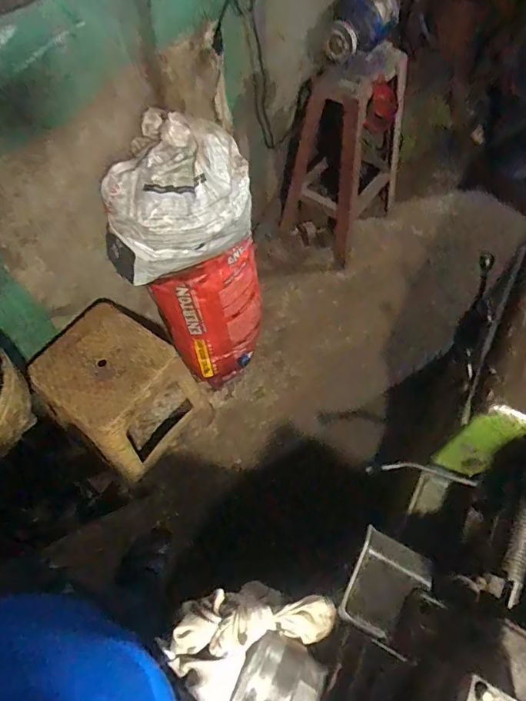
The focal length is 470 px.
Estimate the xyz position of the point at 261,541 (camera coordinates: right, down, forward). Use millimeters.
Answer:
(-6, 594, 1451)

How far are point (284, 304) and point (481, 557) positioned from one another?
113.7 centimetres

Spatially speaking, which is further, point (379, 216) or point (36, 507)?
point (379, 216)

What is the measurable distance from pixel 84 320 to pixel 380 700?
1074mm

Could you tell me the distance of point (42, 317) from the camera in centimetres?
129.2

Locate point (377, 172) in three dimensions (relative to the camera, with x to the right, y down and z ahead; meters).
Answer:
(0.436, -0.676, 1.773)

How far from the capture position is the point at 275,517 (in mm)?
1496

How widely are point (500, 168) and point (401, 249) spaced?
2.321 feet

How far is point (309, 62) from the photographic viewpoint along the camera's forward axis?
1774 millimetres

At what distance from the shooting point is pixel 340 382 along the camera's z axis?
5.484ft

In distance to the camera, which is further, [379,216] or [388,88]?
[379,216]

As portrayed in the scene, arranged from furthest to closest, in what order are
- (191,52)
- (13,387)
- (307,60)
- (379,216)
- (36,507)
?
1. (379,216)
2. (307,60)
3. (36,507)
4. (191,52)
5. (13,387)

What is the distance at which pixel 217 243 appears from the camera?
48.20 inches

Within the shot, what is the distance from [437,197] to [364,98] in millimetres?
859

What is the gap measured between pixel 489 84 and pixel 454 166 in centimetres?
35.7

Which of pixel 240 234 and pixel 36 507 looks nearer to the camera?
pixel 240 234

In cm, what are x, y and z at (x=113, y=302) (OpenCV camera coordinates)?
(-47.4, -15.2, 148.0)

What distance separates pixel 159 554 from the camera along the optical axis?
57.00 inches

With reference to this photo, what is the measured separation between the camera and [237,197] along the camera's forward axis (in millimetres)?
1177

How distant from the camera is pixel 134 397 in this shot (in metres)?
1.187

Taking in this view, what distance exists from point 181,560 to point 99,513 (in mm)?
299

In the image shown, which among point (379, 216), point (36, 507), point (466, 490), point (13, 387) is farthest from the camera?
point (379, 216)

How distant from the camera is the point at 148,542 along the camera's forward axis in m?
1.471
